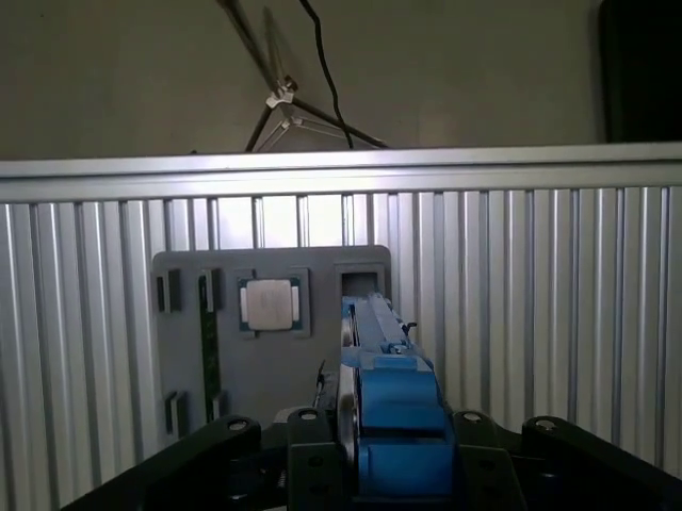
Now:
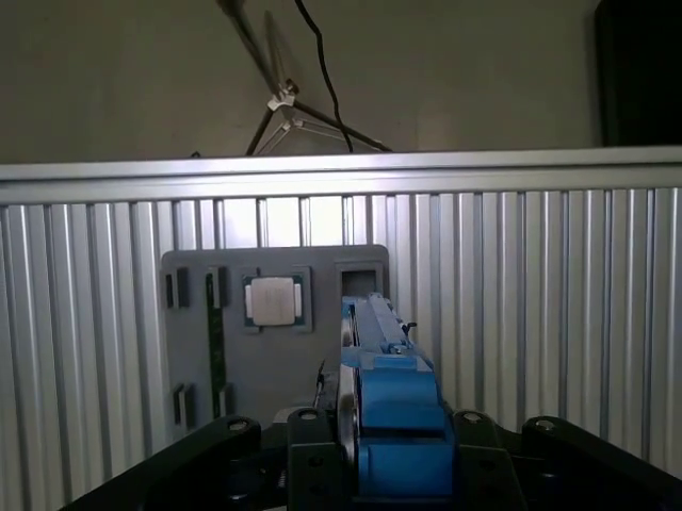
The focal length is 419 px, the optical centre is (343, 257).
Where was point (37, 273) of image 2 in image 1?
[23, 275]
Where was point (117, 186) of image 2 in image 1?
[107, 184]
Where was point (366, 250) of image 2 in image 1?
[366, 251]
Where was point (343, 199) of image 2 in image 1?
[343, 198]
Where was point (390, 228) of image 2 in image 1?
[392, 228]
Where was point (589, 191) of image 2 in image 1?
[601, 189]
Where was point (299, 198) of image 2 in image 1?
[297, 196]
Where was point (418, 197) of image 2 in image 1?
[421, 195]
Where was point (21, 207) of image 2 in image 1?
[6, 205]
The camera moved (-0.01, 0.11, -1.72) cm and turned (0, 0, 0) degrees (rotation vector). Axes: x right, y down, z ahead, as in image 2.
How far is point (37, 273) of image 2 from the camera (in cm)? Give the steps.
Match in image 1: (23, 275)
Lens distortion: small
Corrected for the turn = (23, 275) rotated by (0, 0, 0) degrees = (23, 275)
Shift in x = 23 - 37 = -14 px
Pixels from centre = 23 - 343 = -320 px
Depth = (focal length × move right - pixels from centre × move ahead) / shift = (419 × (-0.01) - (-320) × (-1.72)) / (-14) = (-4.19 - 550.4) / (-14) = -554.59 / (-14) = 39.6 cm
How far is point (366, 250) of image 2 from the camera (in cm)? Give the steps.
Match in image 1: (366, 251)
Lens distortion: small
Corrected for the turn = (366, 251) rotated by (0, 0, 0) degrees = (366, 251)
Shift in y = 251 - 250 = 1 px, too small to triangulate
Estimated depth ≈ 37.8 cm
